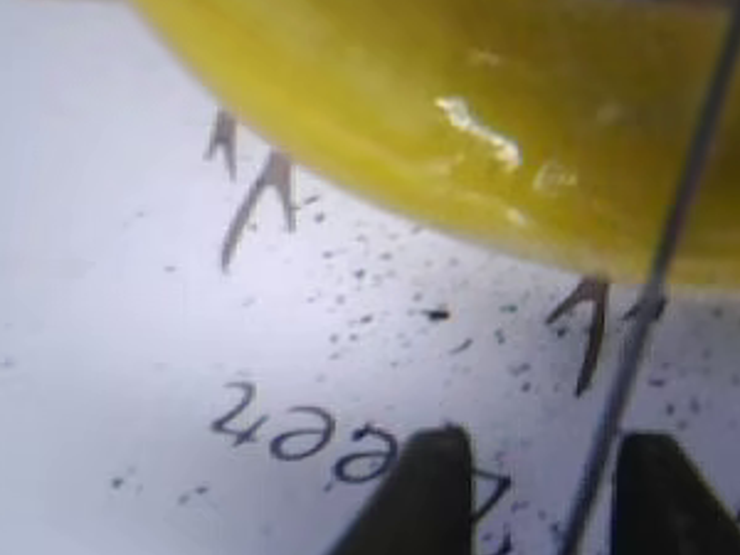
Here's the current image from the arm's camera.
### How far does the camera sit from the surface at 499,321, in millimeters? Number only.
170

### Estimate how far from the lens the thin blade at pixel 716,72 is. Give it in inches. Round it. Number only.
5

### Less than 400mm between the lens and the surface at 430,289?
yes

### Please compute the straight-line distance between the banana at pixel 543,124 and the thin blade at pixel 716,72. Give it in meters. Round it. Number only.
0.02

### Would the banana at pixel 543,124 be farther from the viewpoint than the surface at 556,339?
no

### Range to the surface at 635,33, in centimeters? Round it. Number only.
14

